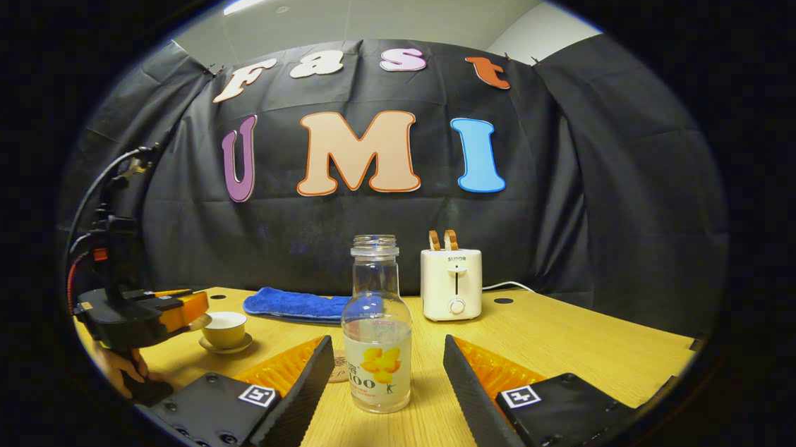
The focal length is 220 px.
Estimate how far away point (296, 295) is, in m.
0.611
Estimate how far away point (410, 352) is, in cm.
19.2
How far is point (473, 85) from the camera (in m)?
0.687
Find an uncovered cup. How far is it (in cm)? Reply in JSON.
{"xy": [225, 328], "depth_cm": 25.5}
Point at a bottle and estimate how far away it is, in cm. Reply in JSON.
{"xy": [376, 329], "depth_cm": 17.5}
